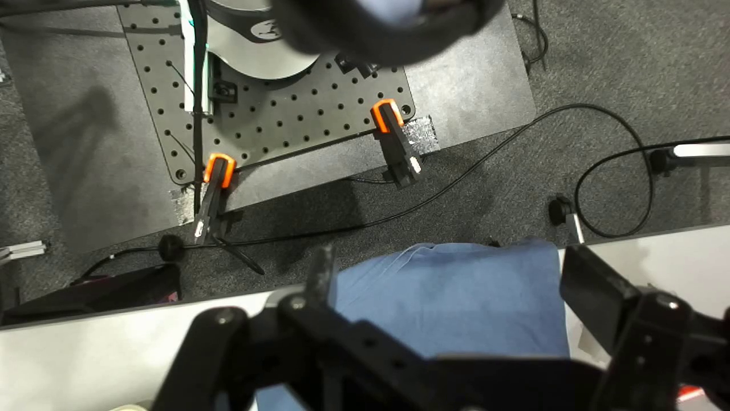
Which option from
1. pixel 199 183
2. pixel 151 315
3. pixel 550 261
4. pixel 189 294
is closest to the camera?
pixel 199 183

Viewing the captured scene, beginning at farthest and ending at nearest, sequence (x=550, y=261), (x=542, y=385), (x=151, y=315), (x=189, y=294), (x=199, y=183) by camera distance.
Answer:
1. (x=189, y=294)
2. (x=550, y=261)
3. (x=151, y=315)
4. (x=199, y=183)
5. (x=542, y=385)

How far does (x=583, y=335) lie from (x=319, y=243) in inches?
33.47

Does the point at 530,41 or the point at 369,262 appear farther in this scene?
the point at 530,41

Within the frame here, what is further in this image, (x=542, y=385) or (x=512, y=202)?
(x=512, y=202)

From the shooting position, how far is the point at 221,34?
45.5 centimetres

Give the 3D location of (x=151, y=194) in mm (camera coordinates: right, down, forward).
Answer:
(-260, -15, 506)

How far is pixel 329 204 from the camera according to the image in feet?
4.340

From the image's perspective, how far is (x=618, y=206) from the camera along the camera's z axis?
4.620 feet

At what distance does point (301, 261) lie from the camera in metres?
1.324

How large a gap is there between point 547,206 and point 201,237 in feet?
3.946

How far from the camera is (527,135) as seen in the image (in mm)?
1364

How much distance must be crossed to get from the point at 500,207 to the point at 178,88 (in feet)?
3.615

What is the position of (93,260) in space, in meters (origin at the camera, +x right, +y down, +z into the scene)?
(-0.812, 0.159, 1.247)

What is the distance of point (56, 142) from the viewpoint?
0.497 m

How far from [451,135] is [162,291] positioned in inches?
35.64

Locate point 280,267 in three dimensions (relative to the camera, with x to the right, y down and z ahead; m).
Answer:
(-0.272, 0.192, 1.318)

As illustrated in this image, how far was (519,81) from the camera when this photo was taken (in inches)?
22.14

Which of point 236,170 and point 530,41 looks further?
point 530,41

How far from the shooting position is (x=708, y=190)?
4.717 feet

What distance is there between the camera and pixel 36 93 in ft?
1.621

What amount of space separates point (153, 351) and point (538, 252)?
0.551 meters

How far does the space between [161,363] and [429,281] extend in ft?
1.249
